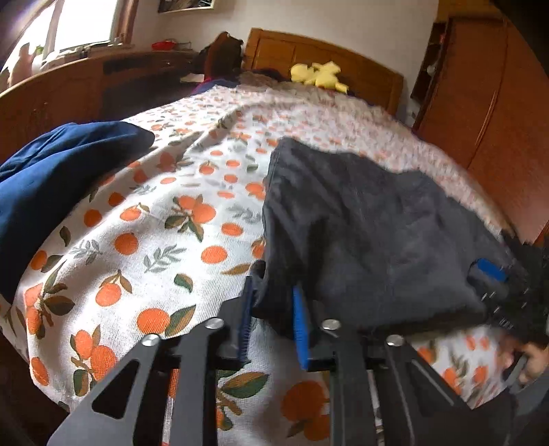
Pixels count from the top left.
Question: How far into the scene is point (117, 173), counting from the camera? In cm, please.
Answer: 19.4 centimeters.

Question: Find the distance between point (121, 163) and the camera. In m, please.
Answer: 0.220 meters.

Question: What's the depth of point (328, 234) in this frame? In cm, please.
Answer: 15.6 centimeters.

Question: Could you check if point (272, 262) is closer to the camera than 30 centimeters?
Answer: Yes.

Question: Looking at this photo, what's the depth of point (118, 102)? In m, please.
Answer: 0.749 meters.

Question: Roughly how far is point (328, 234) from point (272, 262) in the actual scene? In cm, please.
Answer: 5.8 centimeters.

